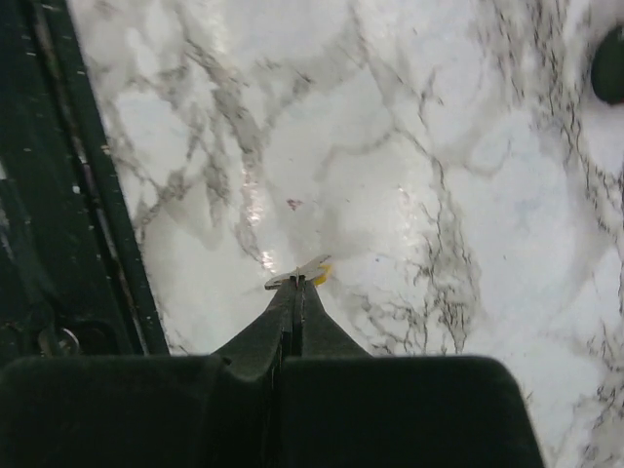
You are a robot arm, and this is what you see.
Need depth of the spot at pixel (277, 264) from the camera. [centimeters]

25.3 cm

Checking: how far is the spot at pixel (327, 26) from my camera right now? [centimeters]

20.6 cm

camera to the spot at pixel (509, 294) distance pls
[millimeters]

250 mm

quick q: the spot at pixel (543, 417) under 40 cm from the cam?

yep

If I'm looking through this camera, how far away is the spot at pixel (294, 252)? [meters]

0.249 m

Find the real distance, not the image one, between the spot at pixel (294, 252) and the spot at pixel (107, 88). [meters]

0.149 m

